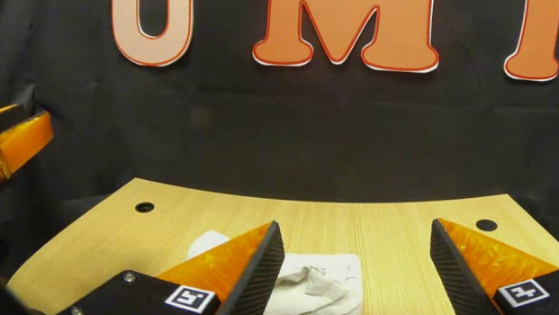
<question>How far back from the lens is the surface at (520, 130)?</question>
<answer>About 48.4 centimetres.</answer>
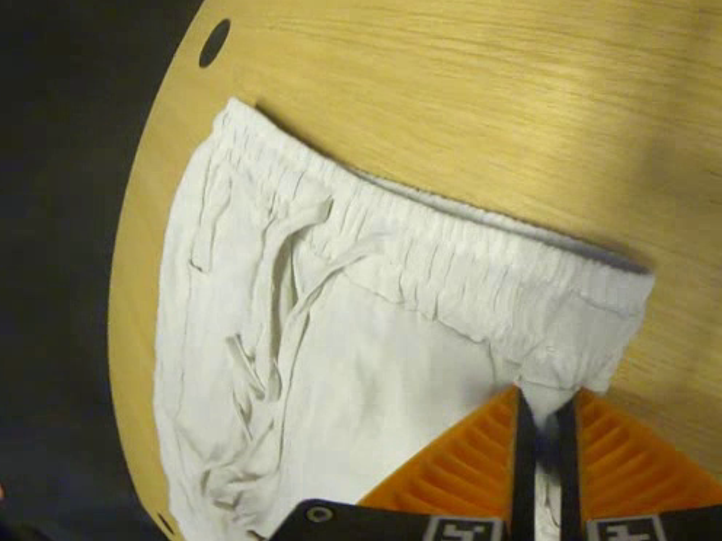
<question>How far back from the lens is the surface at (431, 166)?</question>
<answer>About 18.3 centimetres.</answer>
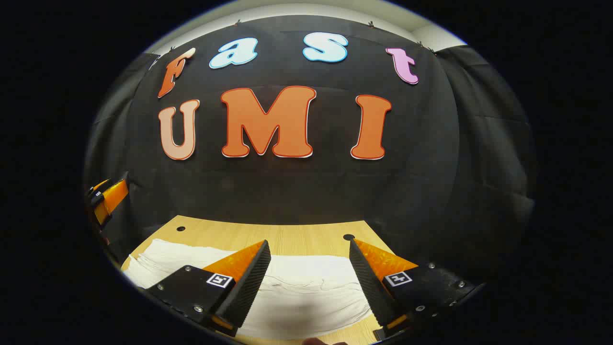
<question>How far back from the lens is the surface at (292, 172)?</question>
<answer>About 60.8 centimetres.</answer>
